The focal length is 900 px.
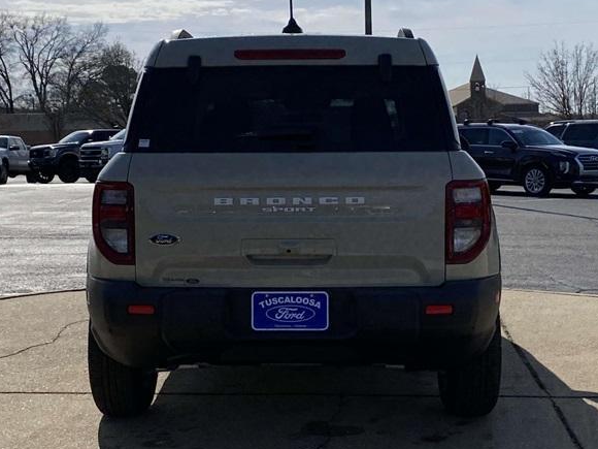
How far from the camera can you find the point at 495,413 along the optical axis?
16.7 ft

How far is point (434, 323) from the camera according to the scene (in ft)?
13.7

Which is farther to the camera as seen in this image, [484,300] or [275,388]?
[275,388]

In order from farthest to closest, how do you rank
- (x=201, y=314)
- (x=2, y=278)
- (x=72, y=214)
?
(x=72, y=214)
(x=2, y=278)
(x=201, y=314)

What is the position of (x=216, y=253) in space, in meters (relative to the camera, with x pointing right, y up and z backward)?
(-0.38, -0.13, -4.16)

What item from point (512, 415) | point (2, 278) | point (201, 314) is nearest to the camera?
point (201, 314)

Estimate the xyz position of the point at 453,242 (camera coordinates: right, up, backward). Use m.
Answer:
(0.72, -0.08, -4.18)

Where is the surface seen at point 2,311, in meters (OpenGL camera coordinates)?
(-2.58, -0.75, -7.81)

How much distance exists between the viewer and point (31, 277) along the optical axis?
9.63m

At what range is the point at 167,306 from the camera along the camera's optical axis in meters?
4.16

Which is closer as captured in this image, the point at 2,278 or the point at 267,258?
the point at 267,258

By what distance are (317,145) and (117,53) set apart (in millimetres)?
75649

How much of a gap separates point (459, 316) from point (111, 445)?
1896mm

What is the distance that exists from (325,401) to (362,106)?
6.22 ft

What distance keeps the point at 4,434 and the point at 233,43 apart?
238cm

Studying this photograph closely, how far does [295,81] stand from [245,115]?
0.32 m

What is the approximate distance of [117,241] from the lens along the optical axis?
4.22 metres

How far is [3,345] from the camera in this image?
6.63m

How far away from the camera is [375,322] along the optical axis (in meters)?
4.13

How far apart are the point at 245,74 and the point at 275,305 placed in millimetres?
1171

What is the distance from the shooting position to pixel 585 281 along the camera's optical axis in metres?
9.39

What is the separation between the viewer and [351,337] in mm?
4140

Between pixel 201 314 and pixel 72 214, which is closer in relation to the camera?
pixel 201 314
